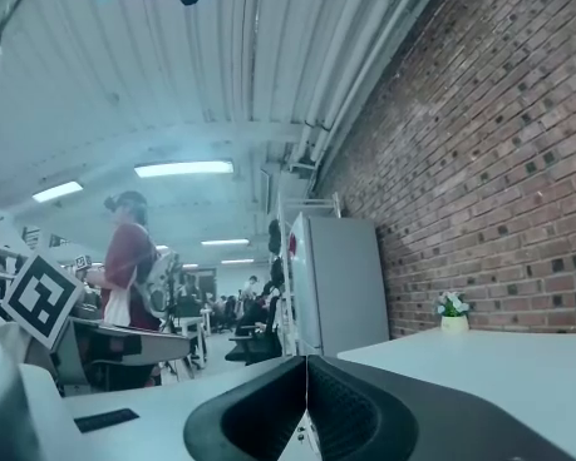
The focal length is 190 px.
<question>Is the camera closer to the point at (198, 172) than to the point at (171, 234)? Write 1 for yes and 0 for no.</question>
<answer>1</answer>
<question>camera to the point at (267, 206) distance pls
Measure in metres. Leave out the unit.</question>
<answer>3.17</answer>
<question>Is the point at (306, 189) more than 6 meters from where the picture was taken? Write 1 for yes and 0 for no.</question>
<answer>0</answer>
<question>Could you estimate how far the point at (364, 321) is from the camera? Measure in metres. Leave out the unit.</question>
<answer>1.03</answer>
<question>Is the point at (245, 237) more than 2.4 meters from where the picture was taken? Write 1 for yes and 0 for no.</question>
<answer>1</answer>
